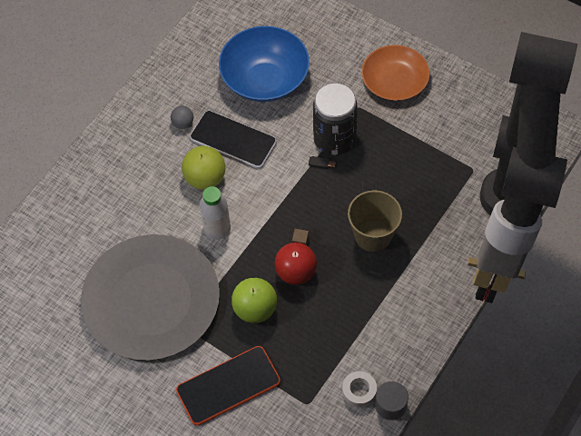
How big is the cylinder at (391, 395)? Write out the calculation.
Actual span ≈ 6.1 cm
Endpoints: (391, 381), (391, 420)
Apparent span = 420 − 381 = 39 px
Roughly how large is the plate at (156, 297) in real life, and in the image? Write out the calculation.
Actual span ≈ 23.4 cm
Endpoints: (81, 297), (218, 297)
Apparent span = 218 − 81 = 137 px
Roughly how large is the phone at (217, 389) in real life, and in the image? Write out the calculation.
Actual span ≈ 15.9 cm
Endpoints: (185, 406), (271, 363)
Apparent span = √((271 − 185)² + (406 − 363)²) = 96 px
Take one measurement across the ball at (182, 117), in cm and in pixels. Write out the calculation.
Actual span ≈ 4.1 cm
Endpoints: (182, 105), (182, 128)
Apparent span = 128 − 105 = 23 px
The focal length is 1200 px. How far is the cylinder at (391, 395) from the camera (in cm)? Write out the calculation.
Depth = focal length × actual span ÷ apparent span = 1200 × 6.1 ÷ 39 = 187.7 cm
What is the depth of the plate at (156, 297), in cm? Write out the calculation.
Depth = focal length × actual span ÷ apparent span = 1200 × 23.4 ÷ 137 = 205.0 cm
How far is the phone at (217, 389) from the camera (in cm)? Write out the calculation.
Depth = focal length × actual span ÷ apparent span = 1200 × 15.9 ÷ 96 = 198.8 cm
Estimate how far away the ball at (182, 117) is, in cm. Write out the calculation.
Depth = focal length × actual span ÷ apparent span = 1200 × 4.1 ÷ 23 = 213.9 cm
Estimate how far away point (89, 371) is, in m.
1.992
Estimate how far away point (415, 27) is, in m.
3.114
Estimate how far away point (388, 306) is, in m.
2.036
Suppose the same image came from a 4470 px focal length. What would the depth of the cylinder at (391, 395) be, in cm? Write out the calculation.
Depth = focal length × actual span ÷ apparent span = 4470 × 6.1 ÷ 39 = 699.2 cm
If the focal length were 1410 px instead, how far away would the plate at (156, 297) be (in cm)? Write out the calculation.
Depth = focal length × actual span ÷ apparent span = 1410 × 23.4 ÷ 137 = 240.8 cm
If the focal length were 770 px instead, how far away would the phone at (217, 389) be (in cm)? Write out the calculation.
Depth = focal length × actual span ÷ apparent span = 770 × 15.9 ÷ 96 = 127.5 cm
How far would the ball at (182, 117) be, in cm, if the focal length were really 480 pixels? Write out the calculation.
Depth = focal length × actual span ÷ apparent span = 480 × 4.1 ÷ 23 = 85.6 cm
